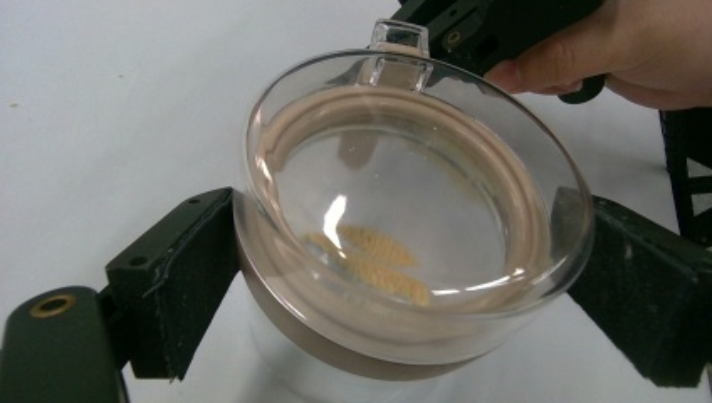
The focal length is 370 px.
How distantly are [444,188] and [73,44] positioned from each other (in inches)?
9.97

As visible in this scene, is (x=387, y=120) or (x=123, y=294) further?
(x=387, y=120)

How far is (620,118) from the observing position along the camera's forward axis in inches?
11.42

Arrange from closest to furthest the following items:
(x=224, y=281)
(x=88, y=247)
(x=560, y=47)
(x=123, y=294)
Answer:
(x=123, y=294) → (x=224, y=281) → (x=560, y=47) → (x=88, y=247)

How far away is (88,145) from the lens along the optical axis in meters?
0.187

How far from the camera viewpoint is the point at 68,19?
0.769ft

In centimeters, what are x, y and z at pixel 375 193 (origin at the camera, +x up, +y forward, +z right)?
(0.2, 9.6, 0.5)

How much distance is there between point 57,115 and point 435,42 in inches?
7.84

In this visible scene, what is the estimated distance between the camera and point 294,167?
3.69 inches

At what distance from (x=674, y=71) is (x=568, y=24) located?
0.192 ft

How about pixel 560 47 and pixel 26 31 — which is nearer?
pixel 560 47

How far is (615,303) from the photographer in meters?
0.081

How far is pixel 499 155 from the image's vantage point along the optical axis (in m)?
0.098

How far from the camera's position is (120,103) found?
0.675ft

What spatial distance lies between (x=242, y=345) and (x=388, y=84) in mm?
118

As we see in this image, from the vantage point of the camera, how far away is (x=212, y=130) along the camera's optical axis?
0.684ft

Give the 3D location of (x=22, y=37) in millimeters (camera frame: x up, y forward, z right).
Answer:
(99, 218, -201)
